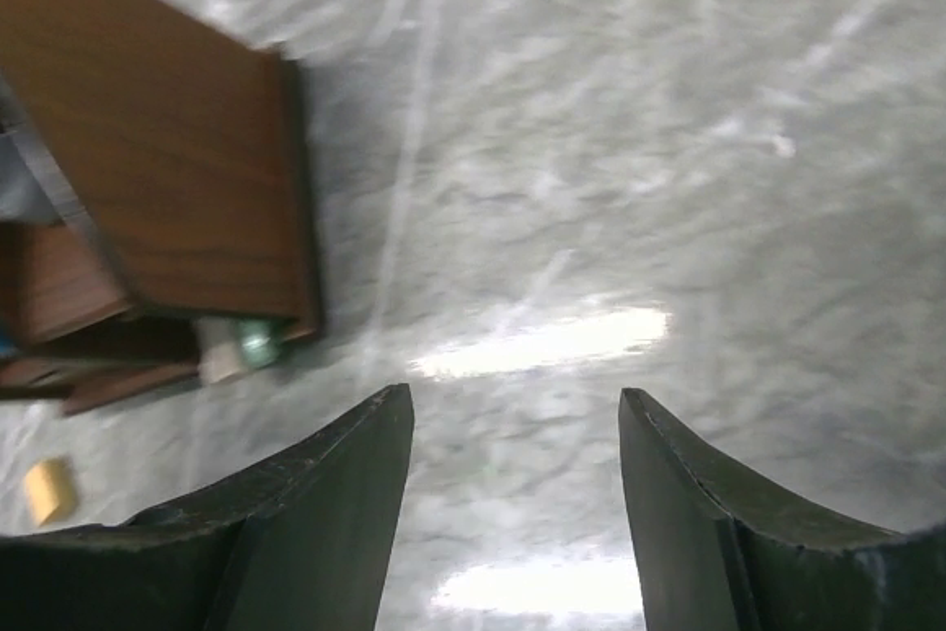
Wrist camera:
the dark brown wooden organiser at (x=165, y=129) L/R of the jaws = left
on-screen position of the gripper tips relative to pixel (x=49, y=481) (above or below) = above
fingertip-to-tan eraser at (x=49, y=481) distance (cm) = 35.8
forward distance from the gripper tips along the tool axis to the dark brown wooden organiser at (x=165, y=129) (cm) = 12.5
